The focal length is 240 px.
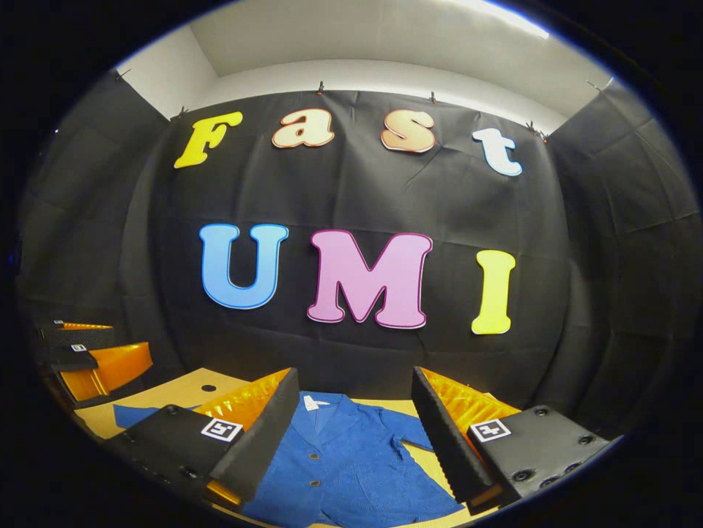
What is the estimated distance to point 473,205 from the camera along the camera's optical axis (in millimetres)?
714

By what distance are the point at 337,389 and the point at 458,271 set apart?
587 mm

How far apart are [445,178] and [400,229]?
28.8 centimetres

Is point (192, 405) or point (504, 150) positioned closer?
point (192, 405)

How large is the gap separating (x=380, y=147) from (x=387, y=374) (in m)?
0.89

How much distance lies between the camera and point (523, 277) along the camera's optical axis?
0.67 metres

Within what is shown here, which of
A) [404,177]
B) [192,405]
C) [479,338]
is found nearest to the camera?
[192,405]

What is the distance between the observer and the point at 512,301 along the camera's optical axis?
66.2 cm

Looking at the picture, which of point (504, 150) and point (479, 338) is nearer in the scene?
point (479, 338)

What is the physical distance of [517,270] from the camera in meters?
0.68

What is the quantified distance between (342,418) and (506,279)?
723mm

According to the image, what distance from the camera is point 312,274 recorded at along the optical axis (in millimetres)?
706

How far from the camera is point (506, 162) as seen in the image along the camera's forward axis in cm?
75.5

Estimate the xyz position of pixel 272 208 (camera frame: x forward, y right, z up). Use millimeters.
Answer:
(741, -266, 212)

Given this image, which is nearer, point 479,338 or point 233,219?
point 479,338

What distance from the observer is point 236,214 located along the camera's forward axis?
29.24 inches

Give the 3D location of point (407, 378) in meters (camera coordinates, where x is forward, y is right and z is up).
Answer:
(0.665, 0.182, -0.423)

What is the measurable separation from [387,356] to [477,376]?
35.4cm

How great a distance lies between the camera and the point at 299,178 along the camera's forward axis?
75.0 cm

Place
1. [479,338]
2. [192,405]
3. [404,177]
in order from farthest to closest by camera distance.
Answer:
[404,177]
[479,338]
[192,405]

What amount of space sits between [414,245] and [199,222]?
756 mm

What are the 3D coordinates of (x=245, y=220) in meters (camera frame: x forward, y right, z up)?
(0.739, -0.365, 0.172)

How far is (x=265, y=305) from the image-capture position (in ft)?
2.31
